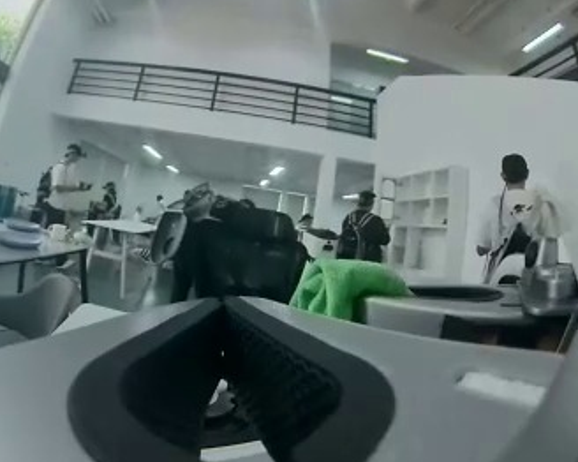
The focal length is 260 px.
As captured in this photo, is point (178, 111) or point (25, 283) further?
point (178, 111)

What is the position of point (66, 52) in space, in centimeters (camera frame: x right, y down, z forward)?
(-410.9, -322.5, 309.3)

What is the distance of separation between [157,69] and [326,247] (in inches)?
168.46

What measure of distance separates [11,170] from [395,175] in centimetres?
599.6

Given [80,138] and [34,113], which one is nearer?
[34,113]

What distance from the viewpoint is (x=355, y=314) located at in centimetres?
18.4

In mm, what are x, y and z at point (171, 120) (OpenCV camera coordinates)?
(-1970, -1846, 3956)

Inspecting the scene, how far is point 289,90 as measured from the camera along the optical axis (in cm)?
443.3

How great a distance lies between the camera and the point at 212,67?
407.6cm

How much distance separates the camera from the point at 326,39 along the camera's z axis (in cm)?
452.9

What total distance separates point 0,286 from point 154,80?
4.108 metres

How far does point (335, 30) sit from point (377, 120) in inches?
82.85

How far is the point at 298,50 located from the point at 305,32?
0.476 m

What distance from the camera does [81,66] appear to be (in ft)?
11.500

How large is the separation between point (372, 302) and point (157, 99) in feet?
16.457

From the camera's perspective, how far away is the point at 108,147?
16.689ft

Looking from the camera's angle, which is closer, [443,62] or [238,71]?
[238,71]

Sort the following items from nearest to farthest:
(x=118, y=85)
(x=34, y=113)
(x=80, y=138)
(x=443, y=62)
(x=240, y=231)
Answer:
(x=240, y=231) → (x=34, y=113) → (x=118, y=85) → (x=80, y=138) → (x=443, y=62)

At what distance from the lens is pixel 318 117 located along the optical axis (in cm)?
459.9

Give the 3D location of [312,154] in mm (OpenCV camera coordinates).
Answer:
(446, -1318, 4598)

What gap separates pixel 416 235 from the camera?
3303 mm

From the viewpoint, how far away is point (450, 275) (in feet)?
9.228

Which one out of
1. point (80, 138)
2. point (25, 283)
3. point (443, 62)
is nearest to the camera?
point (25, 283)
